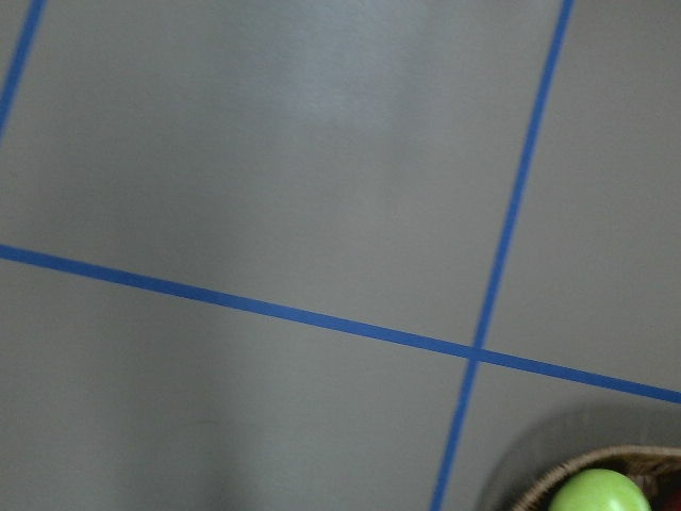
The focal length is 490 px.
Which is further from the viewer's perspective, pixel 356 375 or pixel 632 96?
pixel 632 96

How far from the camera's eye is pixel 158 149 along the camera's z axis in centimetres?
37.2

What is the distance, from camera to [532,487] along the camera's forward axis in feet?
1.36

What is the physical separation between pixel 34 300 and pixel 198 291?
117 mm

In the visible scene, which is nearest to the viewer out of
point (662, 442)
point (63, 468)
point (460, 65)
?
point (63, 468)

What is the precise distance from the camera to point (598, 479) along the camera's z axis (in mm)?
365

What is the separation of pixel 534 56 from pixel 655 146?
0.14 meters

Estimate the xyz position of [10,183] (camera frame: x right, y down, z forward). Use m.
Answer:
(-0.241, -0.051, 0.356)

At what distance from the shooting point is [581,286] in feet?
1.38

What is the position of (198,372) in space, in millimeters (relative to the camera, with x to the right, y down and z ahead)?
(-109, 90, 375)

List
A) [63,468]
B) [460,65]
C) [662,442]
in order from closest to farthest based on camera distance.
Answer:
[63,468], [460,65], [662,442]

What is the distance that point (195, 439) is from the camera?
1.229 ft

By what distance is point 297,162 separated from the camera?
38.7cm

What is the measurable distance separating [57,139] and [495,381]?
391 millimetres

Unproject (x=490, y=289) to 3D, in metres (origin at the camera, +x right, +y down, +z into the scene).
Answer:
(0.124, 0.029, 0.410)

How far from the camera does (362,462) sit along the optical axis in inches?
15.48

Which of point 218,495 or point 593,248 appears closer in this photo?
point 218,495

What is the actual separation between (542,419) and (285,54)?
1.205ft

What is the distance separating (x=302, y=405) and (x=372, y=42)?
295 mm

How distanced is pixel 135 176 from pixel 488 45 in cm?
30.4

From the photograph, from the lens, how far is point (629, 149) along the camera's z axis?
428mm

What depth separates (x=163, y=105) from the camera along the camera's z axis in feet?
1.22

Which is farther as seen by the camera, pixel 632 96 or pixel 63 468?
pixel 632 96
